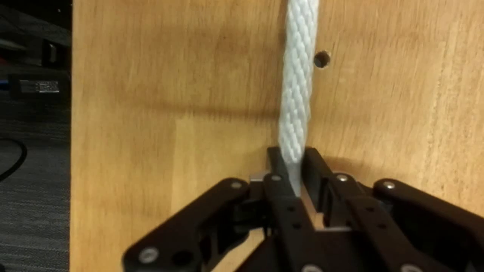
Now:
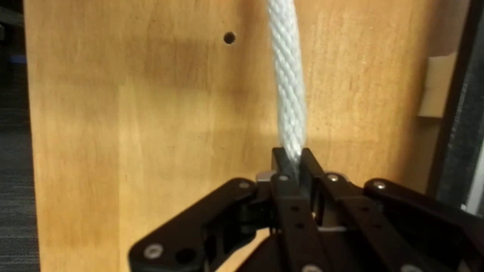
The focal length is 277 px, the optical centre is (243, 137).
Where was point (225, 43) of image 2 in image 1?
[315, 66]
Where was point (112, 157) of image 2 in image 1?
[162, 209]
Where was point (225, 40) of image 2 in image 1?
[315, 63]
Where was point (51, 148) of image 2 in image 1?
[92, 194]
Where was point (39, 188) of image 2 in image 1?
[75, 241]
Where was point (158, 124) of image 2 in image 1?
[222, 169]
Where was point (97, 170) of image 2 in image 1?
[144, 223]
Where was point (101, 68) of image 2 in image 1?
[157, 97]
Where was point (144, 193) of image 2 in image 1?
hidden
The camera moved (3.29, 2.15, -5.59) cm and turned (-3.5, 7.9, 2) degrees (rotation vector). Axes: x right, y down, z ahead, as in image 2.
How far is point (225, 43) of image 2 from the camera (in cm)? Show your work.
Match in image 1: (315, 66)
Lens distortion: small
Without the rotation = (315, 66) rotated by (3.5, -7.9, -2) degrees = (274, 48)
Parallax in x = 274 − 225 = 49 px
Pixels from centre = 274 − 243 = 31 px
Depth = (focal length × move right − pixels from centre × move ahead) ÷ parallax = (277 × 3.29 − 31 × (-5.59)) ÷ 49 = (911.33 − (-173.29)) ÷ 49 = 1084.62 ÷ 49 = 22.1 cm
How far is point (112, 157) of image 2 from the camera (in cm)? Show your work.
Match in image 1: (162, 209)
Lens distortion: small
Without the rotation = (162, 209) rotated by (3.5, -7.9, -2) degrees = (122, 198)
Parallax in y = 198 − 157 = 41 px
Pixels from centre = 198 − 137 = 61 px
Depth = (focal length × move down − pixels from centre × move ahead) ÷ parallax = (277 × 2.15 − 61 × (-5.59)) ÷ 41 = (595.55 − (-340.99)) ÷ 41 = 936.54 ÷ 41 = 22.8 cm
